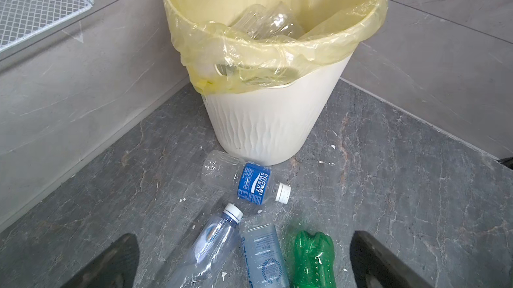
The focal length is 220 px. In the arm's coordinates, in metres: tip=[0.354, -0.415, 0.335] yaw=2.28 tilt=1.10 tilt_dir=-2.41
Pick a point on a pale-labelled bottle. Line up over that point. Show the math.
Pale-labelled bottle: at (265, 261)
Where the gripper would land: (251, 280)
Gap right in the picture ≈ 0.022 m
Gap up in the picture ≈ 0.021 m
Picture right, in the arm's axes = (cos(yaw), sin(yaw)) = (cos(2.28), sin(2.28)) = (-0.651, 0.759)
Picture up, in the arm's axes = (-sin(yaw), cos(yaw)) = (-0.759, -0.651)
Move = gap right × picture right + gap up × picture up = 0.022 × (-0.651, 0.759) + 0.021 × (-0.759, -0.651) = (-0.030, 0.003) m
Target = tip + move = (0.354, -0.415) + (-0.030, 0.003) = (0.324, -0.412) m
Distance to move = √((-0.030)² + 0.003²) = 0.030 m
Lined up before the move (within 0.02 m)? 0.030 ≥ 0.02, so no
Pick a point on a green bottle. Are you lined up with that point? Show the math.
Green bottle: at (313, 271)
Where the gripper would land: (251, 280)
Gap right in the picture ≈ 0.089 m
Gap up in the picture ≈ 0.010 m
Picture right, in the arm's axes = (cos(yaw), sin(yaw)) = (cos(2.28), sin(2.28)) = (-0.651, 0.759)
Picture up, in the arm's axes = (-sin(yaw), cos(yaw)) = (-0.759, -0.651)
Move = gap right × picture right + gap up × picture up = 0.089 × (-0.651, 0.759) + 0.010 × (-0.759, -0.651) = (-0.066, 0.061) m
Target = tip + move = (0.354, -0.415) + (-0.066, 0.061) = (0.288, -0.354) m
Distance to move = √((-0.066)² + 0.061²) = 0.090 m
Lined up (within 0.02 m)? 0.090 ≥ 0.02, so no
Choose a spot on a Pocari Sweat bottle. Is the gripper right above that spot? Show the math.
Pocari Sweat bottle: at (250, 182)
Where the gripper would land: (251, 280)
Gap right in the picture ≈ 0.003 m
Gap up in the picture ≈ 0.131 m
Picture right, in the arm's axes = (cos(yaw), sin(yaw)) = (cos(2.28), sin(2.28)) = (-0.651, 0.759)
Picture up, in the arm's axes = (-sin(yaw), cos(yaw)) = (-0.759, -0.651)
Move = gap right × picture right + gap up × picture up = 0.003 × (-0.651, 0.759) + 0.131 × (-0.759, -0.651) = (-0.101, -0.083) m
Target = tip + move = (0.354, -0.415) + (-0.101, -0.083) = (0.253, -0.498) m
Distance to move = √((-0.101)² + (-0.083)²) = 0.131 m
Lined up (within 0.02 m)? 0.131 ≥ 0.02, so no
